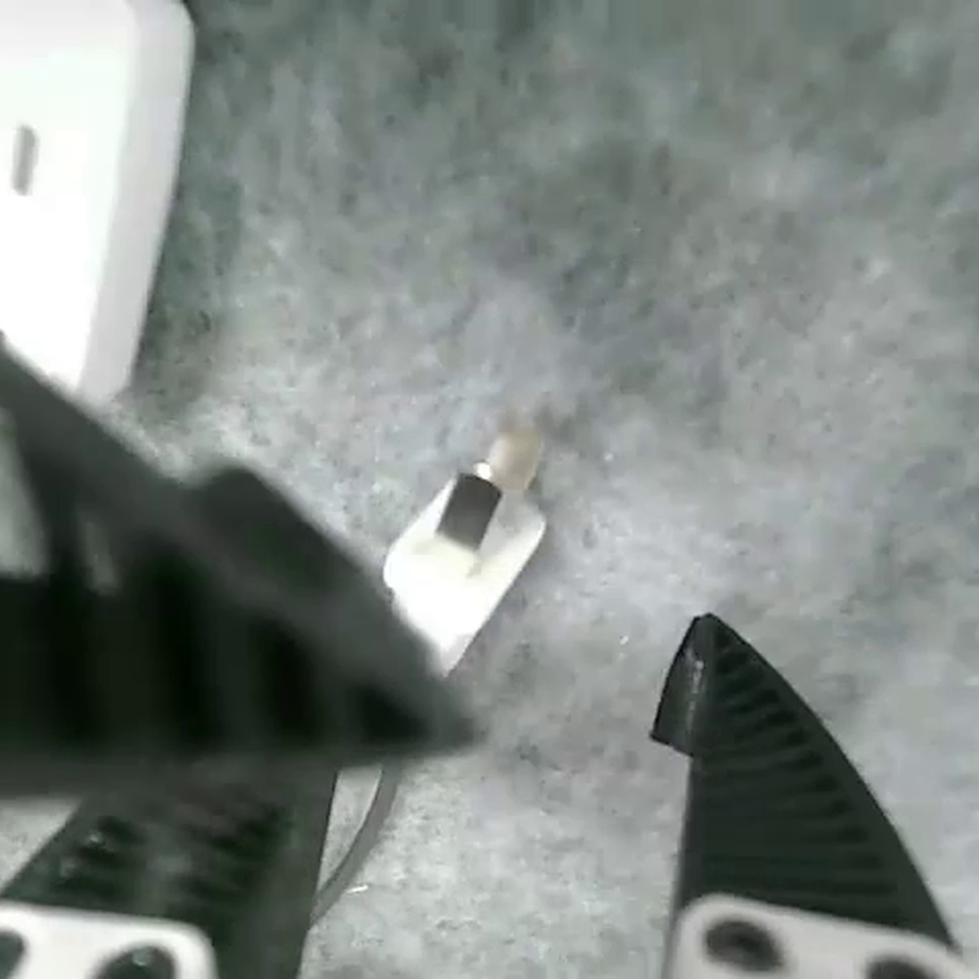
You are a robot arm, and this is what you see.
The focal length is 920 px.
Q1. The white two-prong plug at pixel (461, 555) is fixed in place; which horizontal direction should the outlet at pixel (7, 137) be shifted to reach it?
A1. right

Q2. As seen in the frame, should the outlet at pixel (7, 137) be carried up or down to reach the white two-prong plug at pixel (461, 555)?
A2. down

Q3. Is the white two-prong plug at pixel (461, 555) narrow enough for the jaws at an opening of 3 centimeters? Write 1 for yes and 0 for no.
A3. 1

